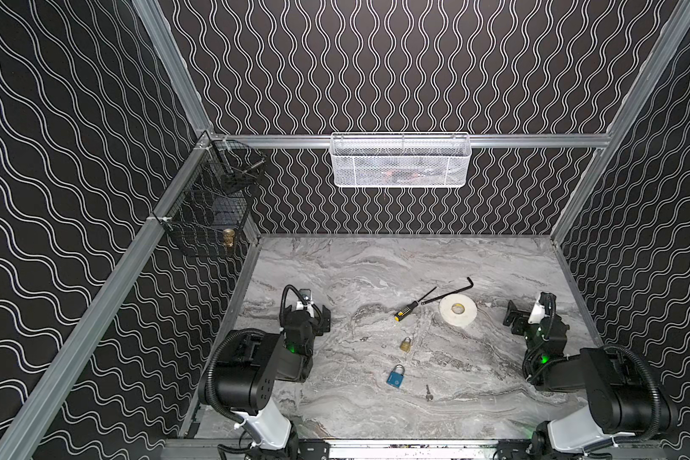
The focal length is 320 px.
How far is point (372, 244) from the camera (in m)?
1.194
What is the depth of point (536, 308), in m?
0.822
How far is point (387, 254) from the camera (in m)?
1.169
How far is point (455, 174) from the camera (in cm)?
90.4
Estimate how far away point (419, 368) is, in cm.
90.2
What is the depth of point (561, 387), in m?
0.643
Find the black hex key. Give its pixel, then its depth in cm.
(468, 279), 109.6 cm
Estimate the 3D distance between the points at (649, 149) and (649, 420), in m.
0.717
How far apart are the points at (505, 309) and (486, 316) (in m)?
0.073
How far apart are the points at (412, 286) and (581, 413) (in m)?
0.611
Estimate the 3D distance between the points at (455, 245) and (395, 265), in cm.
25.2
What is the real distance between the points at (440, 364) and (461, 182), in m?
0.531
